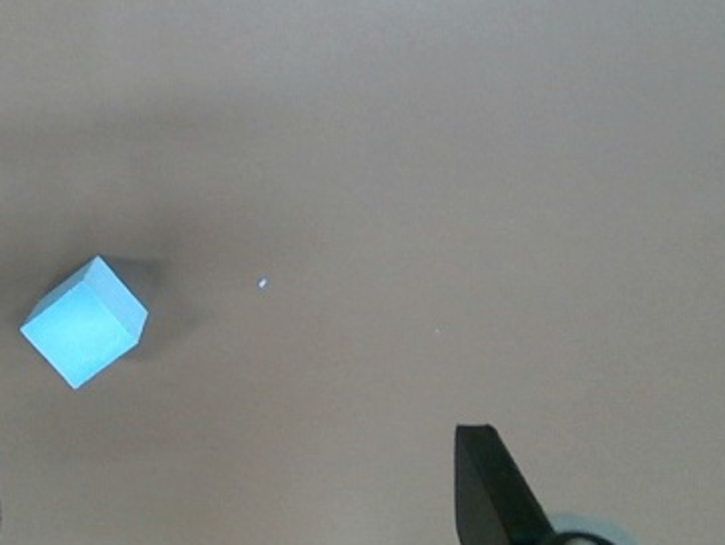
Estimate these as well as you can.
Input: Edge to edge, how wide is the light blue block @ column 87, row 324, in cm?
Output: I'd put it at 7.6cm.
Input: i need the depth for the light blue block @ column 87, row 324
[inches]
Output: It's roughly 21.7in from the lens.
